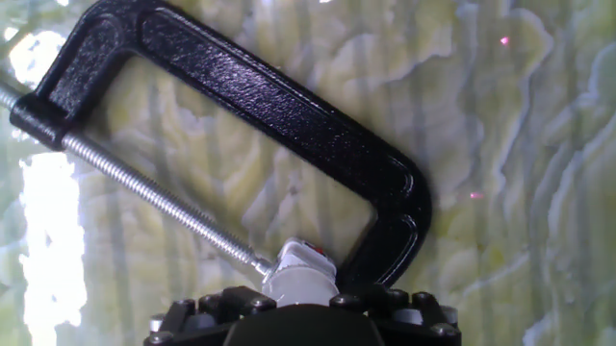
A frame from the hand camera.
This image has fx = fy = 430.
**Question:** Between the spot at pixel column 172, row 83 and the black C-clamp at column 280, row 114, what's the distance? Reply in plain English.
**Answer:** distance from the spot at pixel column 172, row 83 to the black C-clamp at column 280, row 114 is roughly 8.6 cm

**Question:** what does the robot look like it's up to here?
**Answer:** It seems to be reaching for or gripping the small whitish object at the bottom, though a still can't confirm which.

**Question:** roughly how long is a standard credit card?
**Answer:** About 8.6 cm

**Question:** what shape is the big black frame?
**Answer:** It's an open C shape with rounded corners.

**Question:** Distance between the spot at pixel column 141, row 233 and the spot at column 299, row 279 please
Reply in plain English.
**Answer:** The direct distance between the spot at pixel column 141, row 233 and the spot at column 299, row 279 works out to 17.2 cm.

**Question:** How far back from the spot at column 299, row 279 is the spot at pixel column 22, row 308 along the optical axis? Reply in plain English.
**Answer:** The camera's distance to the spot at pixel column 22, row 308 is greater than its distance to the spot at column 299, row 279 by 11.9 cm.

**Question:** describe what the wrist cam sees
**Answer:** A black C-clamp with a silver threaded screw lies on a glossy, yellowish, streaky surface. A small whitish object sits near the end of the screw, right by the dark gripper at the bottom edge. Bright glare shows on the left and there are two small pink-red dots on the right.

